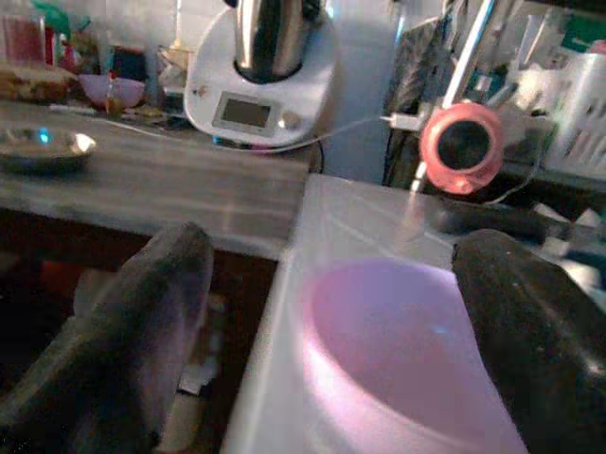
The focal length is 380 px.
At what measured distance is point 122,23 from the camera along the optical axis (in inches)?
35.81

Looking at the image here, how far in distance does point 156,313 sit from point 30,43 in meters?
0.949

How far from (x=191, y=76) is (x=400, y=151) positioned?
0.480 metres

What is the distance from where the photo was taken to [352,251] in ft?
1.304

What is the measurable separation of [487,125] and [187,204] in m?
0.473

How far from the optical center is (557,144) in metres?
0.658

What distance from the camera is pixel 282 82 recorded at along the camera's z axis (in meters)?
0.745

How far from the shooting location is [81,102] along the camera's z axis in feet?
2.705

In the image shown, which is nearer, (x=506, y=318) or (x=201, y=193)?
(x=506, y=318)

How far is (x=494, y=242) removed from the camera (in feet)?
0.288

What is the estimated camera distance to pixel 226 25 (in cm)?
77.2

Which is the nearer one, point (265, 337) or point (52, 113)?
point (265, 337)

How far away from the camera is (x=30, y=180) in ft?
1.400

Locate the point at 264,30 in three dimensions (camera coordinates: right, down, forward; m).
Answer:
(-0.067, -0.347, 0.698)

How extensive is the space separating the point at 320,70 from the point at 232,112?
188mm

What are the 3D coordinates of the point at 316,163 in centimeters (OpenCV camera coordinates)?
(3.0, -11.7, 77.8)

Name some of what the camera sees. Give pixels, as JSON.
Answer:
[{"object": "bowl", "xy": [397, 351]}]

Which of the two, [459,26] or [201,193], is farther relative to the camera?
[459,26]
